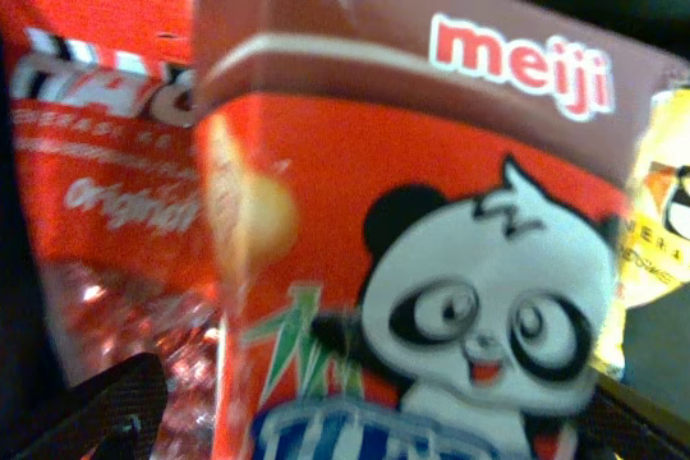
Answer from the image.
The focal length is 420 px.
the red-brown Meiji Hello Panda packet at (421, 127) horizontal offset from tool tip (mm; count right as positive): 11
